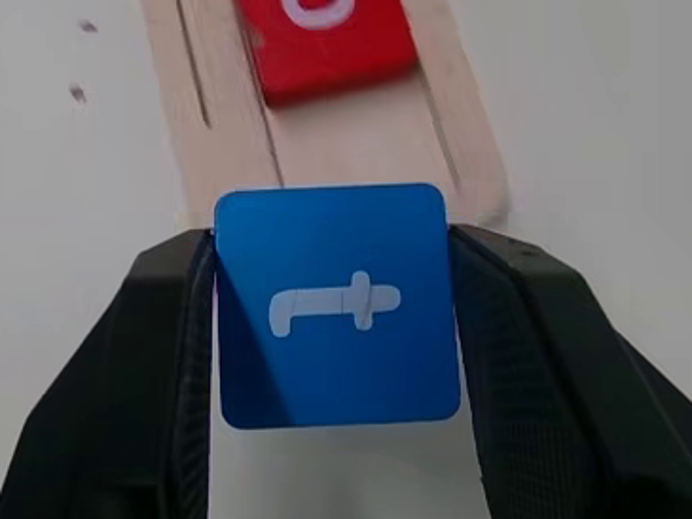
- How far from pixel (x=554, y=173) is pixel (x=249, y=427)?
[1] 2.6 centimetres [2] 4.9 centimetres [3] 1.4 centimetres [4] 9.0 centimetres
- 4
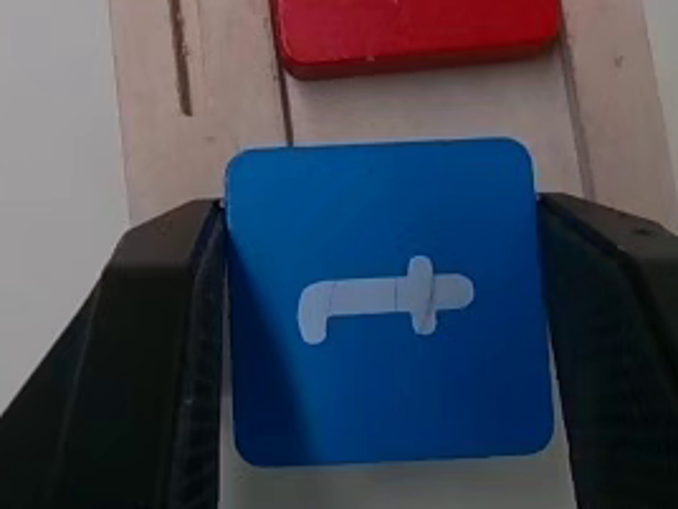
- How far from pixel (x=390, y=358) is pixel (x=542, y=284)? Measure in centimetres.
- 1.6 centimetres
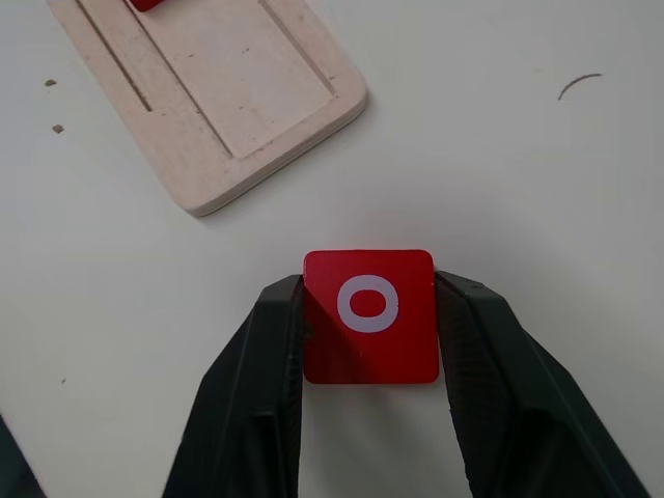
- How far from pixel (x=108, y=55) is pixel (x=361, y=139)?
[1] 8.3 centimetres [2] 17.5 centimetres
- 1
